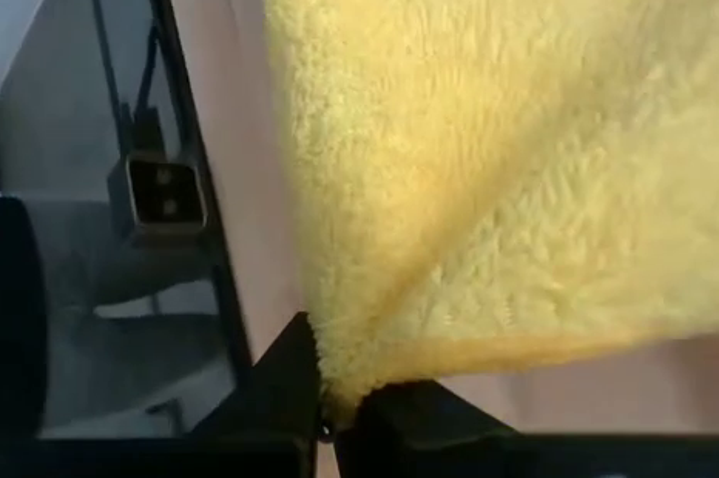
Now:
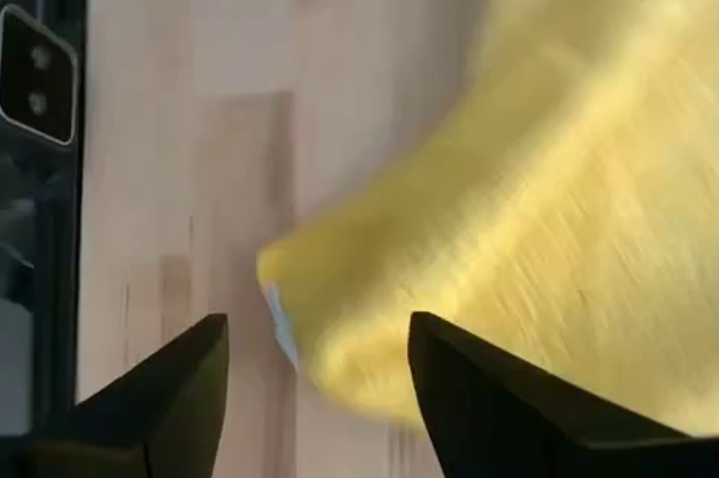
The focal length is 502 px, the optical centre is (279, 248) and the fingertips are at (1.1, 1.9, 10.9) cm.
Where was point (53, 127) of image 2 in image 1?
[186, 217]
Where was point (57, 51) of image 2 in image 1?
[178, 168]
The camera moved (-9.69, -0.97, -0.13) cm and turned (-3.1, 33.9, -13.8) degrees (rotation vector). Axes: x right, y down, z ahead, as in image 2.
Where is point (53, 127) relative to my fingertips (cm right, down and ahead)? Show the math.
Match in image 1: (186, 217)
Lens distortion: small
Without the rotation = (186, 217) rotated by (3.1, -33.9, 13.8) degrees = (-190, 97)
Disparity in x = -190 - 53 = -243 px
Pixels from centre = -190 - 279 = -469 px
Depth = (focal length * move right - pixels from centre * move ahead) / disparity = (502 * (-9.69) - (-469) * (-0.13)) / (-243) = (-4864.38 - 60.97) / (-243) = -4925.35 / (-243) = 20.3 cm
Right of the camera = (x - centre x) * depth / focal length = (53 - 279) * 20.3 / 502 = -9.1 cm
Down from the camera = (y - centre y) * depth / focal length = (127 - 248) * 20.3 / 502 = -4.9 cm
Offset = (right, down, depth) - fingertips = (-9.1, -4.9, 20.3) - (1.1, 1.9, 10.9) = (-10.2, -6.8, 9.4) cm
If I closed now, would that point be between the fingertips? no
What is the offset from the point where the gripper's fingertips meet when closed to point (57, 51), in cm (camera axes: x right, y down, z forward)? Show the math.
Match in image 1: (178, 168)
Lens distortion: small
Without the rotation = (178, 168) rotated by (3.1, -33.9, 13.8) degrees = (-187, 28)
Disparity in x = -187 - 57 = -244 px
Pixels from centre = -187 - 279 = -466 px
Depth = (focal length * move right - pixels from centre * move ahead) / disparity = (502 * (-9.69) - (-466) * (-0.13)) / (-244) = (-4864.38 - 60.58) / (-244) = -4924.96 / (-244) = 20.2 cm
Right of the camera = (x - centre x) * depth / focal length = (57 - 279) * 20.2 / 502 = -8.9 cm
Down from the camera = (y - centre y) * depth / focal length = (51 - 248) * 20.2 / 502 = -7.9 cm
Offset = (right, down, depth) - fingertips = (-8.9, -7.9, 20.2) - (1.1, 1.9, 10.9) = (-10.0, -9.8, 9.3) cm
If I closed now, would that point be between the fingertips? no
